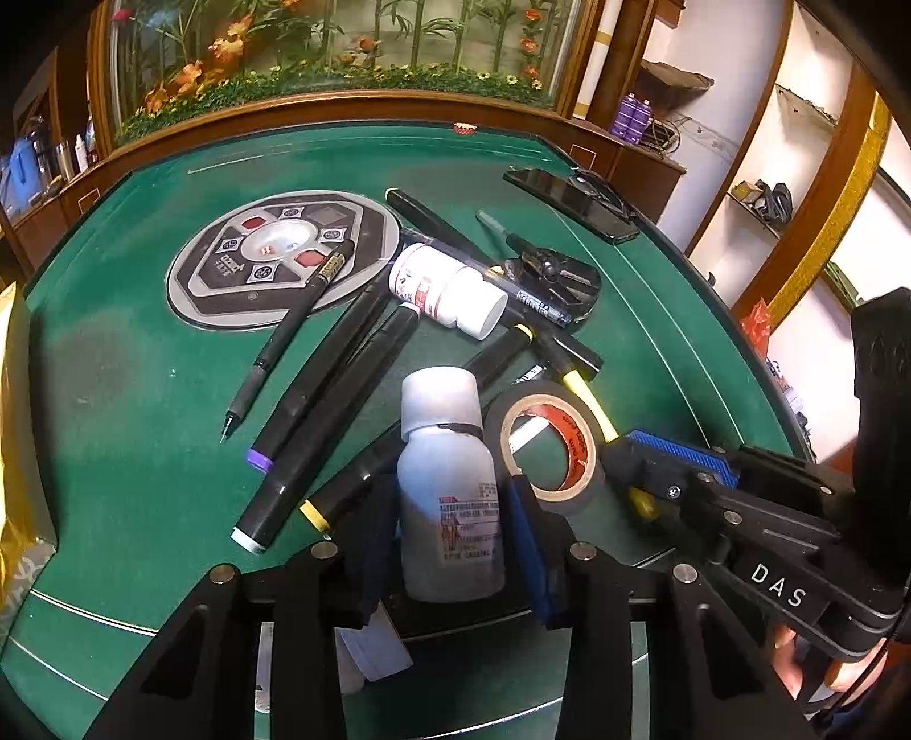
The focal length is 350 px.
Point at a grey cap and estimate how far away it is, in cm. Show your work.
Location: (439, 399)
Edge pixels: (401, 405), (478, 394)
Size in pixels = sqrt((478 - 401)**2 + (405 - 394)**2) = 78 px
True size ~ 2.8 cm
Depth = focal length * true size / size in pixels = 350 * 2.8 / 78 = 12.6 cm
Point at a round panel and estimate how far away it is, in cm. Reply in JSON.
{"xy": [279, 257], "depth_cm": 21.9}
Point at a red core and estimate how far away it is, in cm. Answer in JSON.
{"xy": [547, 444], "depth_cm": 16.5}
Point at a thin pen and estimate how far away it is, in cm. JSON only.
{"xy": [285, 342], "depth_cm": 17.2}
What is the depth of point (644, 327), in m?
0.24
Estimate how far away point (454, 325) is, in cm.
18.9
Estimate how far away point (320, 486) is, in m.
0.14
